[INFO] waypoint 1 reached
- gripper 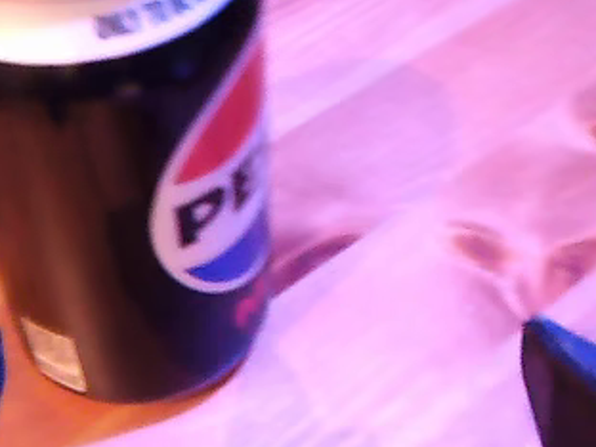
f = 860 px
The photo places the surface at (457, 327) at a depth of 9 inches.
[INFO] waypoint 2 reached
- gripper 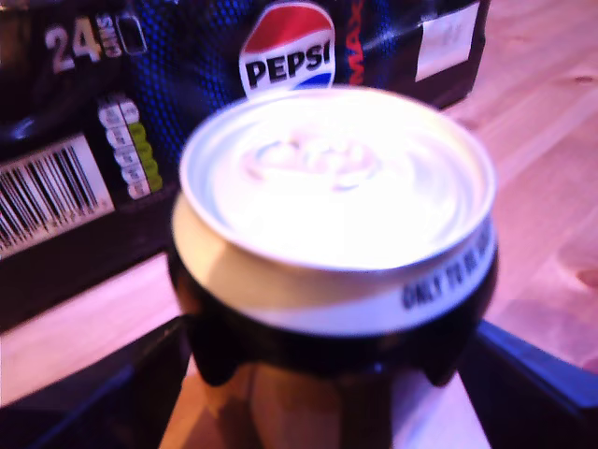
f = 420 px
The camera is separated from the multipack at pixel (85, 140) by 6 inches.
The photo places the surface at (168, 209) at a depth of 8 inches.
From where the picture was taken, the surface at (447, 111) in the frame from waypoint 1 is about 11 inches away.
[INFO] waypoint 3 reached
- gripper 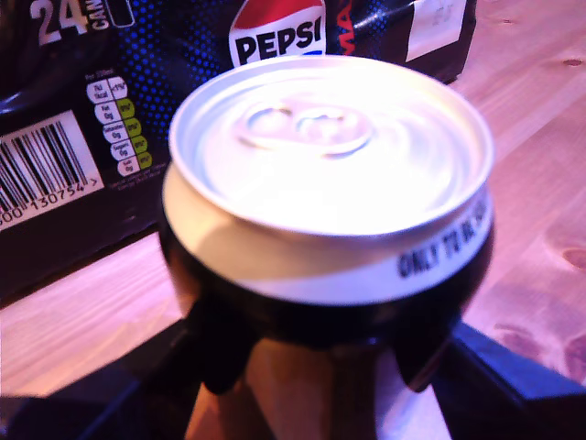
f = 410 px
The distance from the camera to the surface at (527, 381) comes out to 3 inches.
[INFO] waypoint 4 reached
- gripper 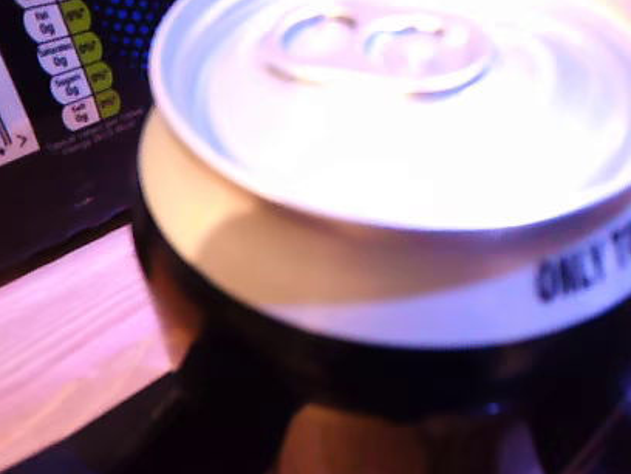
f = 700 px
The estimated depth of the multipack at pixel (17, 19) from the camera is 6 inches.
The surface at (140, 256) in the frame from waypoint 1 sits 6 inches from the camera.
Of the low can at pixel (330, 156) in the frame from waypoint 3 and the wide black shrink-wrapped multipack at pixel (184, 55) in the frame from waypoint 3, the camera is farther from the wide black shrink-wrapped multipack.
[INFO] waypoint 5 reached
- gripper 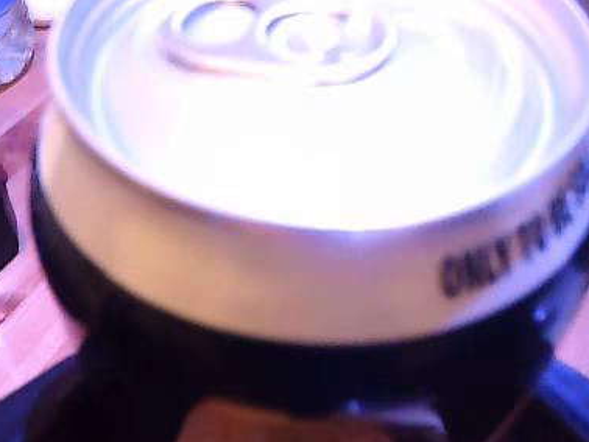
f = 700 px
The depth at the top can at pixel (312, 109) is 2 inches.
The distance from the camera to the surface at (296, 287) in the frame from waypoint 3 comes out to 2 inches.
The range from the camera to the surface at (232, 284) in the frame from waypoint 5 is 2 inches.
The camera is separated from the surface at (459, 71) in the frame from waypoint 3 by 13 inches.
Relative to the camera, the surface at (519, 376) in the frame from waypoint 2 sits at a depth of 4 inches.
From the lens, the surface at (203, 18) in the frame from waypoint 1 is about 5 inches away.
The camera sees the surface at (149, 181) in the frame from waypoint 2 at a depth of 7 inches.
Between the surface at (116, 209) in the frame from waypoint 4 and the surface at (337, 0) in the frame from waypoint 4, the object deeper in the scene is the surface at (116, 209) in the frame from waypoint 4.
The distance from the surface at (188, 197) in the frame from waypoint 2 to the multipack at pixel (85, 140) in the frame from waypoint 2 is 5 inches.
